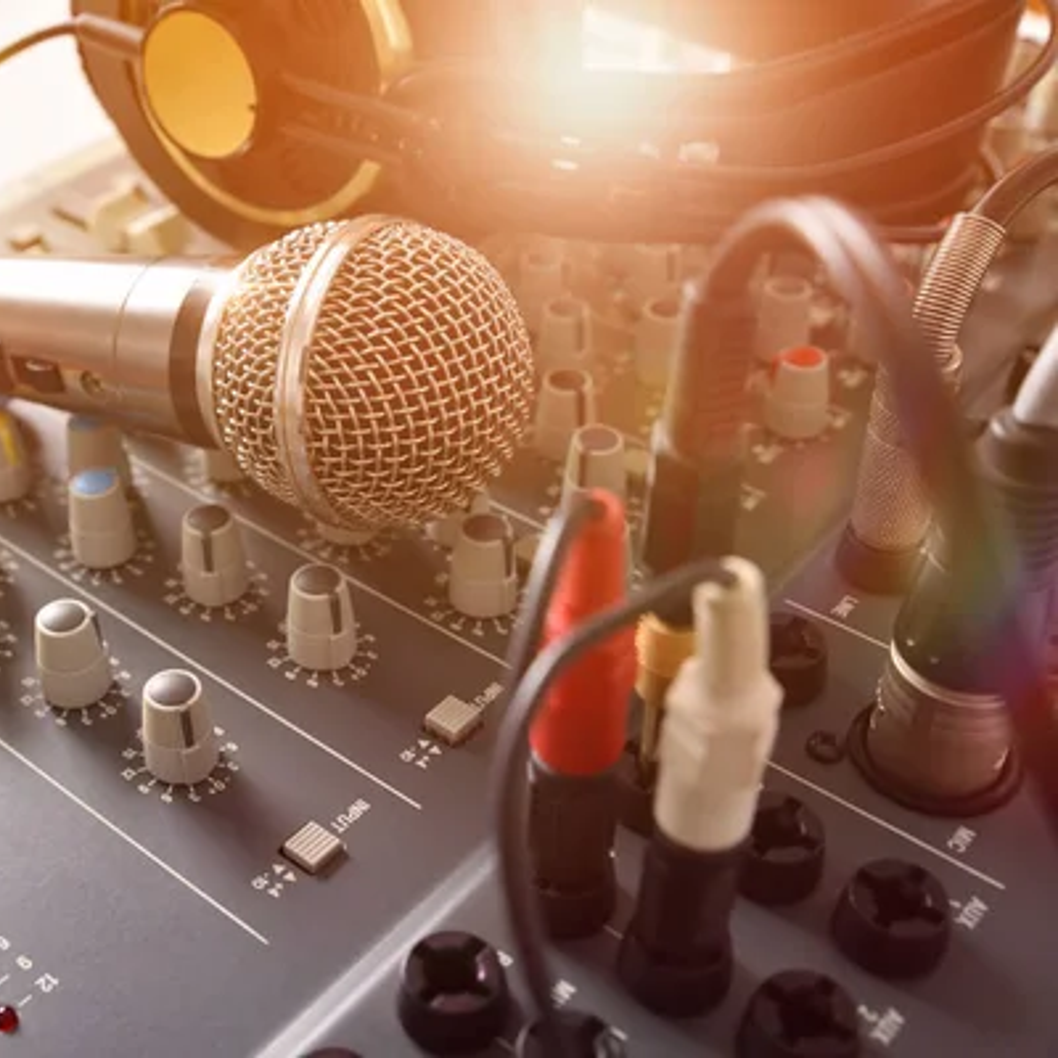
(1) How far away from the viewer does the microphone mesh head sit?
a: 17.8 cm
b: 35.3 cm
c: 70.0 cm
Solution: b: 35.3 cm
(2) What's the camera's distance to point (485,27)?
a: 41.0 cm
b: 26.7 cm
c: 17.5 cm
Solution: a: 41.0 cm
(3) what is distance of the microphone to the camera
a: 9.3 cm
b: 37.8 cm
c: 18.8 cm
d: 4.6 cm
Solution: b: 37.8 cm
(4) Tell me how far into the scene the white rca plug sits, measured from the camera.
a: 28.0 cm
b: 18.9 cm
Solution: a: 28.0 cm
